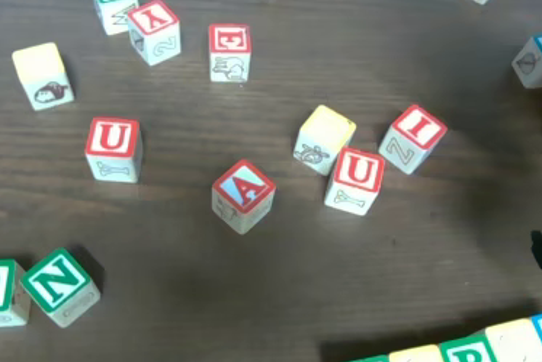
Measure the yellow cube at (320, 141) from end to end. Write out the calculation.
Physical size: about 4.1 cm
Edges: (306, 165), (338, 113)
Apparent size = sqrt((338 - 306)^2 + (165 - 113)^2) = 61 px
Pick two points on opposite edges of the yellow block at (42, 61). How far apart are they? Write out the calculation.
Physical size: about 3.0 cm
Edges: (16, 68), (60, 57)
Apparent size = sqrt((60 - 16)^2 + (68 - 57)^2) = 45 px
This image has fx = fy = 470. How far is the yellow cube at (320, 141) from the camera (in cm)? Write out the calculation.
Distance from the camera = focal length * physical size / apparent size = 470 * 4.1 / 61 = 31.6 cm
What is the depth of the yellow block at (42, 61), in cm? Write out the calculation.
Distance from the camera = focal length * physical size / apparent size = 470 * 3.0 / 45 = 31.3 cm
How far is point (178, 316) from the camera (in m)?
0.286
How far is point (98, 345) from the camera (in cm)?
27.5
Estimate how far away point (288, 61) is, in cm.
38.5
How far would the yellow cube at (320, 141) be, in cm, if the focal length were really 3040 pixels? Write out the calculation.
Distance from the camera = focal length * physical size / apparent size = 3040 * 4.1 / 61 = 204.3 cm
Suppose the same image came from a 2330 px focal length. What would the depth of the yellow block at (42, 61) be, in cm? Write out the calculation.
Distance from the camera = focal length * physical size / apparent size = 2330 * 3.0 / 45 = 155.3 cm
